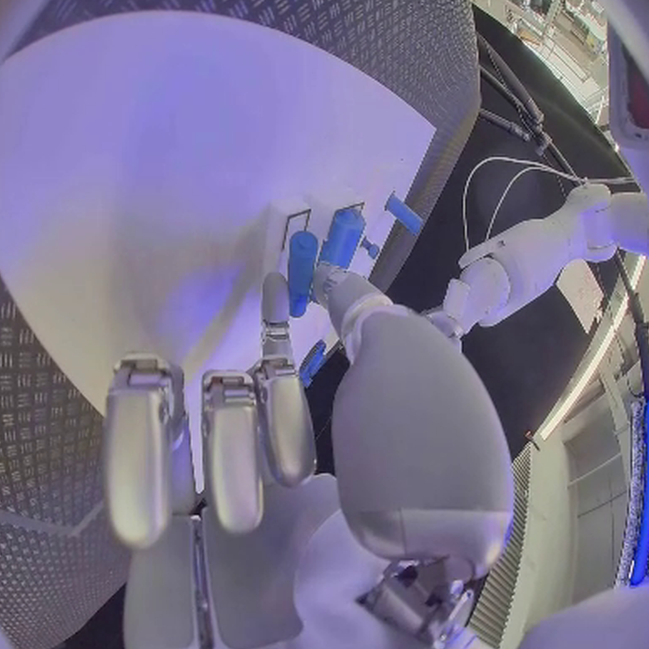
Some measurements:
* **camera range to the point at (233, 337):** 14.9 cm
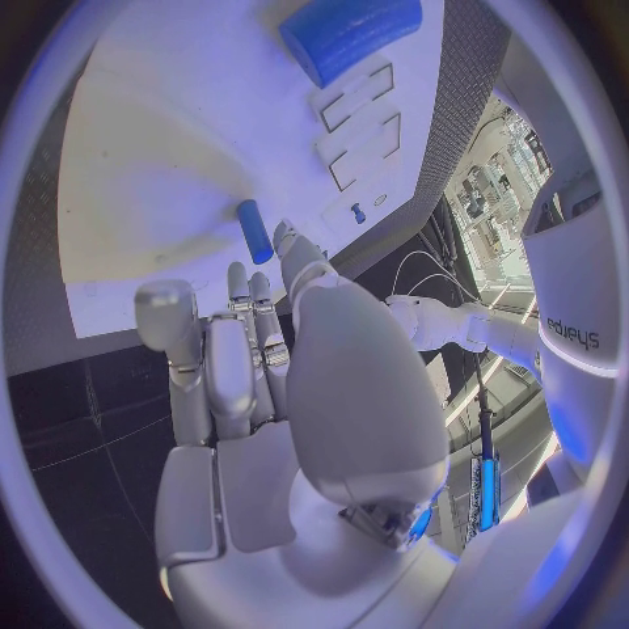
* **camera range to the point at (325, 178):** 15.3 cm
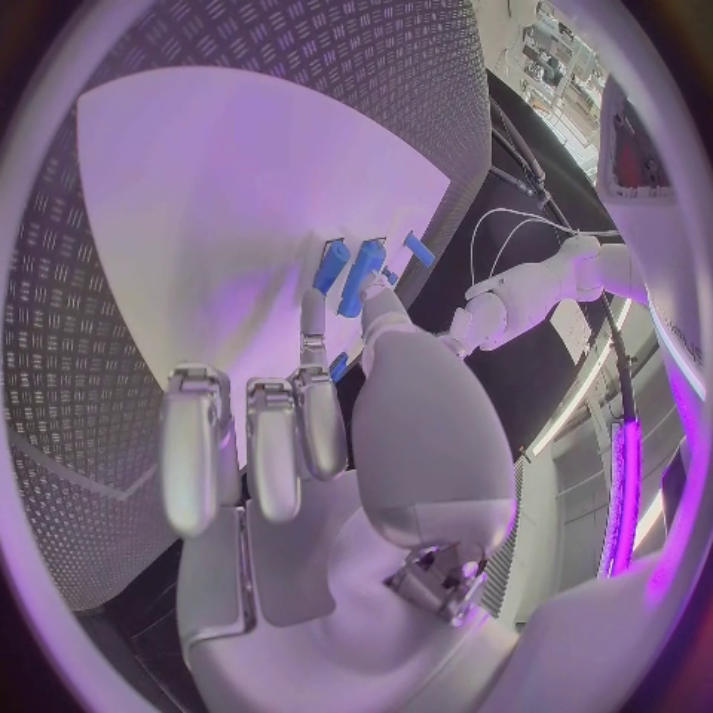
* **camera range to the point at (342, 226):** 13.9 cm
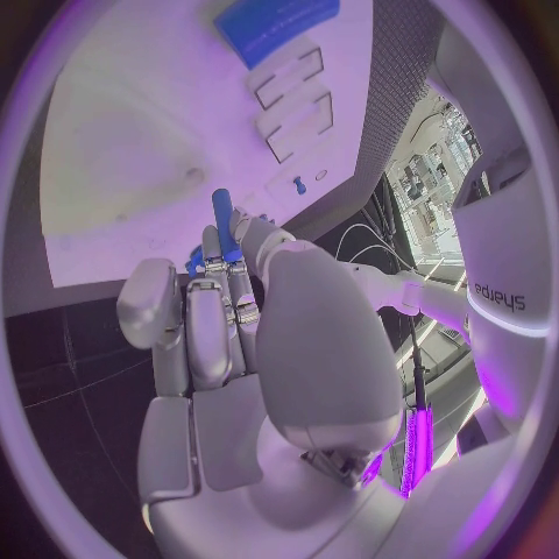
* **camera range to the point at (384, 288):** 39.3 cm
